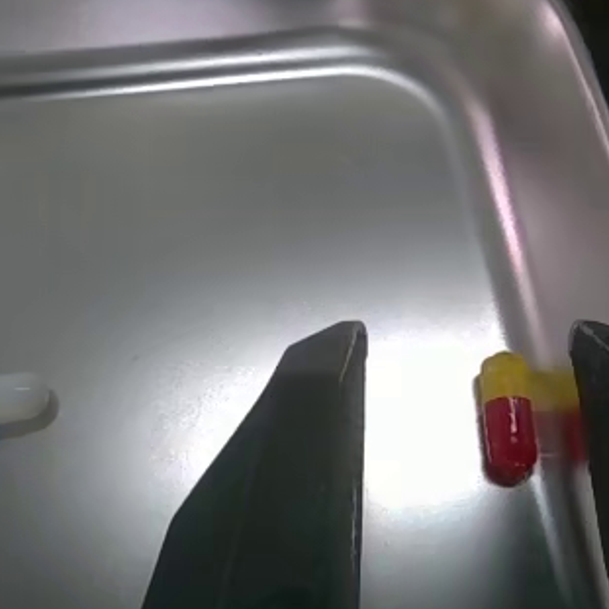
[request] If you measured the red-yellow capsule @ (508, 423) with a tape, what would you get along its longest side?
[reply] Approximately 2.0 cm
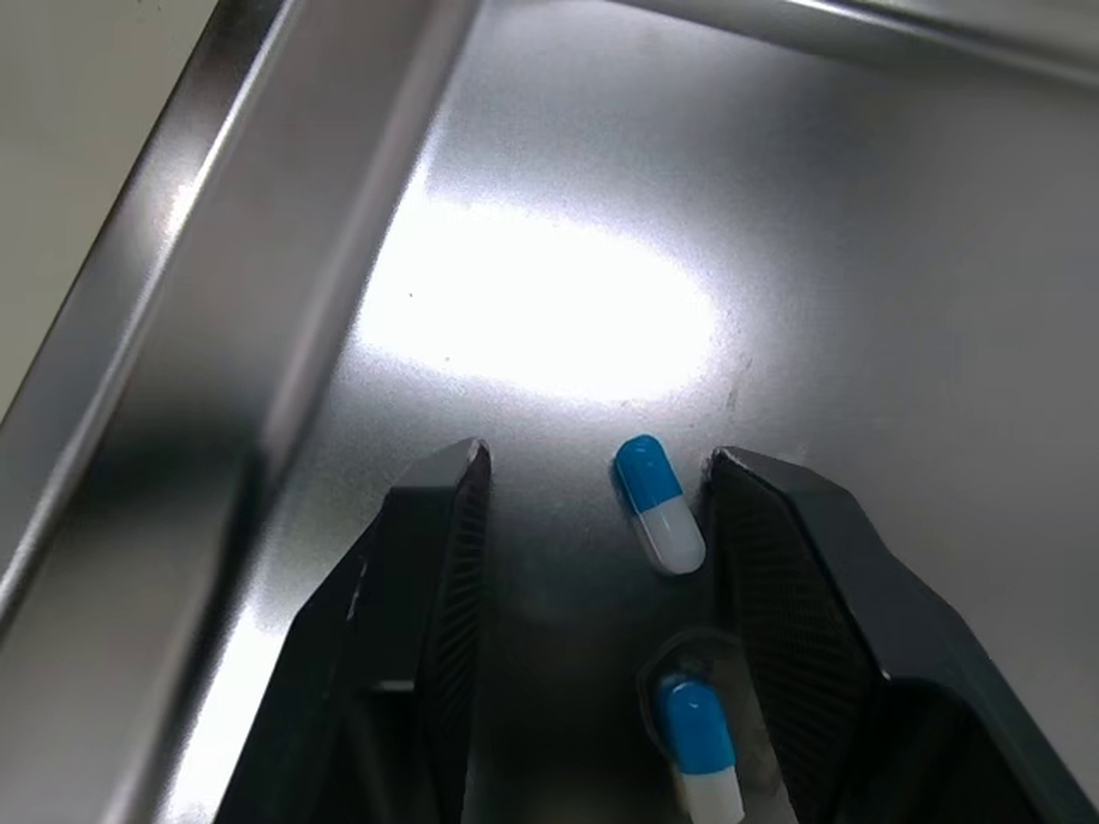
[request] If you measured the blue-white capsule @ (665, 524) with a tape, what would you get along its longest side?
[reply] Approximately 2.2 cm
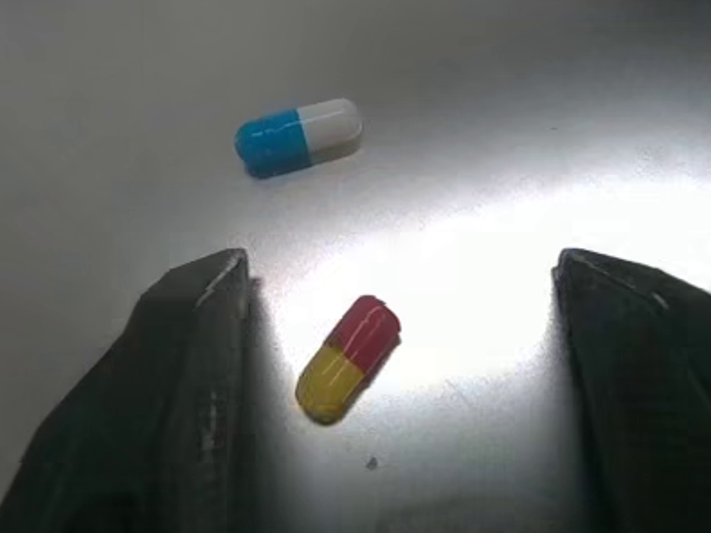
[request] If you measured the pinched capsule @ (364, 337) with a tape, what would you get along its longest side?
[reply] Approximately 1.8 cm
